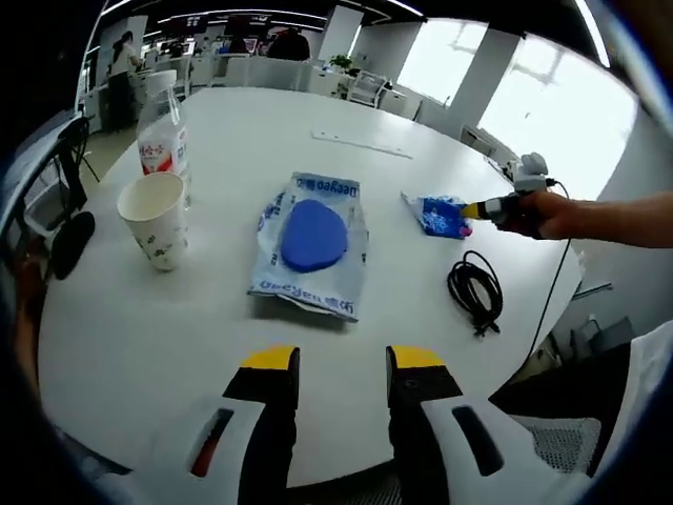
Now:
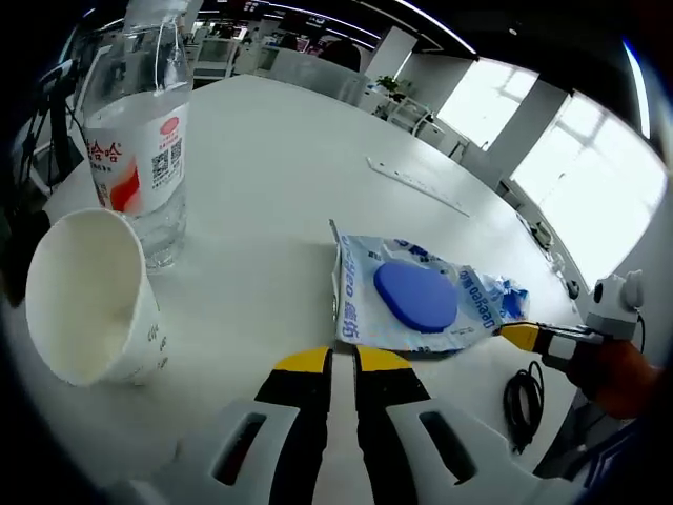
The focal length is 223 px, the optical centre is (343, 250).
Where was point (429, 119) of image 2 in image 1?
[388, 86]
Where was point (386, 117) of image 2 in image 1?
[346, 93]
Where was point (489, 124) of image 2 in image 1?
[448, 79]
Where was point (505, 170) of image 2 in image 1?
[468, 120]
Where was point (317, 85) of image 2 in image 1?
[269, 81]
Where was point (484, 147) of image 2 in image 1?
[447, 102]
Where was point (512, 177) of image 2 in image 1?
[479, 126]
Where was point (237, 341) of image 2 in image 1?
[226, 237]
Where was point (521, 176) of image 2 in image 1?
[487, 123]
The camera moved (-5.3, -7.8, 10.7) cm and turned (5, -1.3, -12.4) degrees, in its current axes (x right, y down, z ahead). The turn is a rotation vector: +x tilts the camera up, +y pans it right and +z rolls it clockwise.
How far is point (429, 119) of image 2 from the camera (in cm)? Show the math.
In image 1: (388, 86)
Lens distortion: too large to triangulate
Depth ≈ 279.4 cm
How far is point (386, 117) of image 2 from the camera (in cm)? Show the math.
In image 1: (346, 93)
Lens distortion: too large to triangulate
Depth ≈ 281.9 cm
